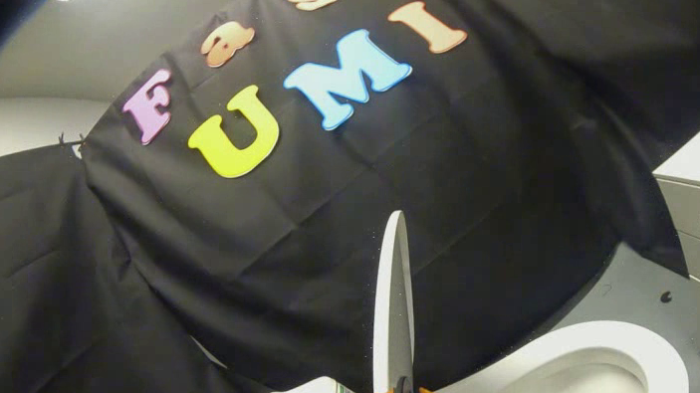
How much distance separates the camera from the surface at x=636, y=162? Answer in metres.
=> 0.826 metres
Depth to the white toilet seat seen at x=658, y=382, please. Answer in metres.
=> 0.183 metres
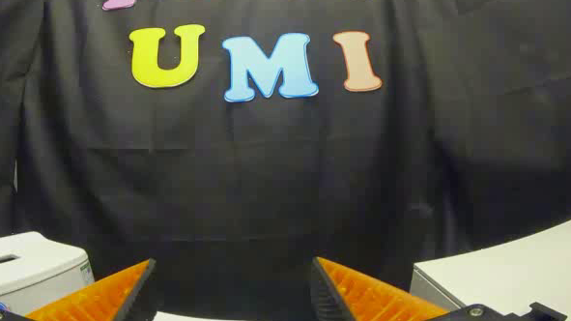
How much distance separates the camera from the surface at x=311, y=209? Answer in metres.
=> 1.177 metres
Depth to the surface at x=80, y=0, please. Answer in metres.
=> 1.018 metres
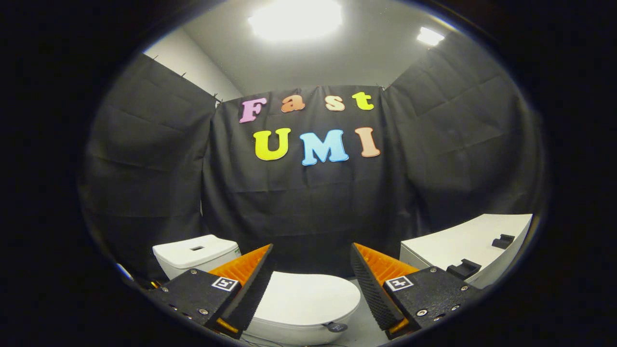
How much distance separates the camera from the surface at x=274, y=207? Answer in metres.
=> 1.120 metres
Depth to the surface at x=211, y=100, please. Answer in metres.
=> 1.178 metres
